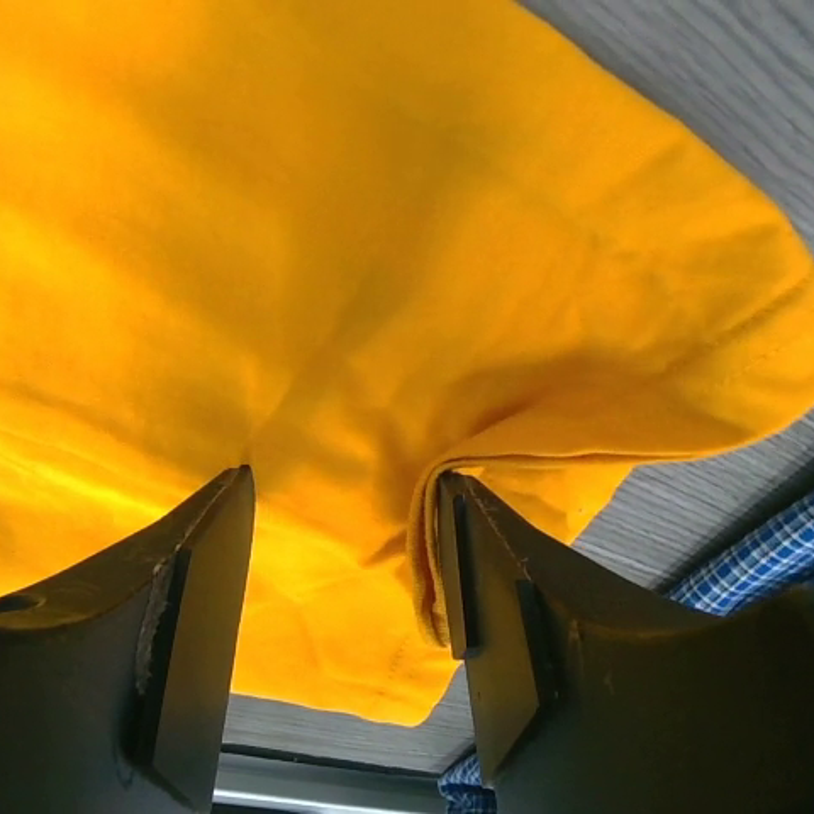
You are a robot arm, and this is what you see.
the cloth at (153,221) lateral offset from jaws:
left by 3.6 centimetres
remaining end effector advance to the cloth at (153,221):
2.5 centimetres
